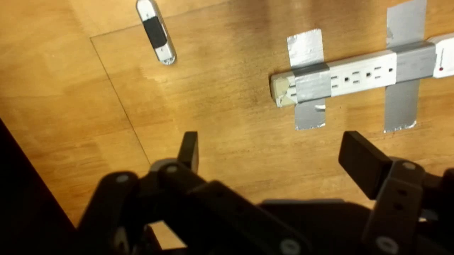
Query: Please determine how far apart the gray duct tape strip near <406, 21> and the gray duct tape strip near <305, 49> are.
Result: 13 centimeters
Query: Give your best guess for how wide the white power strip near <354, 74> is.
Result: 5 centimeters
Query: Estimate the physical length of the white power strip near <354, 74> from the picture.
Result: 9 centimeters
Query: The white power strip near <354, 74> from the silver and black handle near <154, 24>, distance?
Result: 28 centimeters
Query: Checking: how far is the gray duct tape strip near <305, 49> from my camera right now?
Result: 37 centimeters
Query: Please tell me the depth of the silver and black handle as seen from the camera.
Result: 35 centimeters
